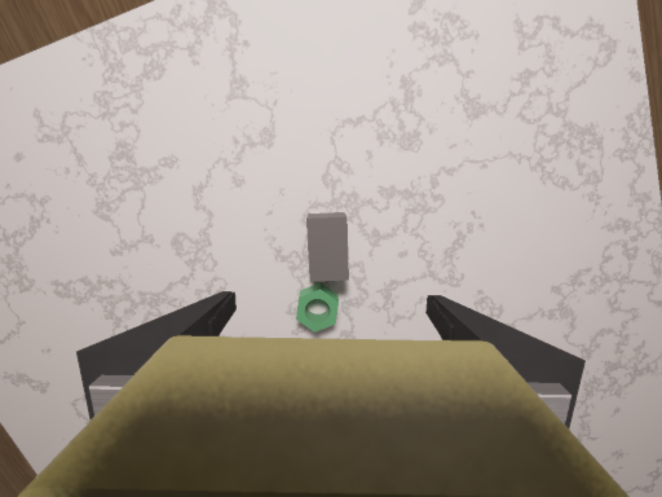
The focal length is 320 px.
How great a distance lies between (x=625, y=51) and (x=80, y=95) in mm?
397

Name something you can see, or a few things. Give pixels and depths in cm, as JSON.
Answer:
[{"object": "block", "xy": [327, 246], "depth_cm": 22.8}, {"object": "nut", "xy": [314, 317], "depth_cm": 26.4}]

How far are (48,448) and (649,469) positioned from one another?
22.88 inches

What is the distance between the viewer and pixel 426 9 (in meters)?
0.223

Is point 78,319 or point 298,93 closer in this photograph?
point 298,93

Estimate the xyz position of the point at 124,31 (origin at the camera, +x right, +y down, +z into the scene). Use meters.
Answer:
(-0.144, -0.151, 0.222)

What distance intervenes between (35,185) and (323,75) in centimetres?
23.5

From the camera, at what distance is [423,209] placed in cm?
25.4

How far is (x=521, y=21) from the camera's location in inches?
8.89

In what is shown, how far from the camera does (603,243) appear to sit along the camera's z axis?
26.3cm

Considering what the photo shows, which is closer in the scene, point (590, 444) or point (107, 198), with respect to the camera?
point (107, 198)

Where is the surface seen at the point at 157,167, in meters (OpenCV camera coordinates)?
(-0.133, -0.062, 0.243)

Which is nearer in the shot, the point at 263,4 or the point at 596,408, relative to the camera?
the point at 263,4

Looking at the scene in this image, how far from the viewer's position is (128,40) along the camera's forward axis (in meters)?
0.223

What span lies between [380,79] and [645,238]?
0.834 feet

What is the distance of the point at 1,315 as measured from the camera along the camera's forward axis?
26.6cm

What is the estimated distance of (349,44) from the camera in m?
0.227

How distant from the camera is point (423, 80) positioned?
9.17 inches
